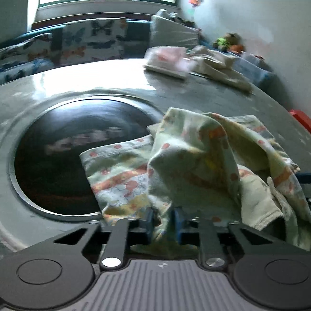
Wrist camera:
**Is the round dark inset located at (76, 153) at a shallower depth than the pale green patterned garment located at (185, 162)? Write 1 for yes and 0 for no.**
0

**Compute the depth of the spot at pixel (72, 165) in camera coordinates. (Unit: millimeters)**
198 millimeters, roughly.

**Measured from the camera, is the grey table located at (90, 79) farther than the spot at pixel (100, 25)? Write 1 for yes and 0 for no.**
0

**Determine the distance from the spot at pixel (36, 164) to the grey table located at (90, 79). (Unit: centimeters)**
Somewhere around 25.1 centimeters.

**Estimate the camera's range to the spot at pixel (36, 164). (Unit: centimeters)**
It's 18.9 centimeters away.

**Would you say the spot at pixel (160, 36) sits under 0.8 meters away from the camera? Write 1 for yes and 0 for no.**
0

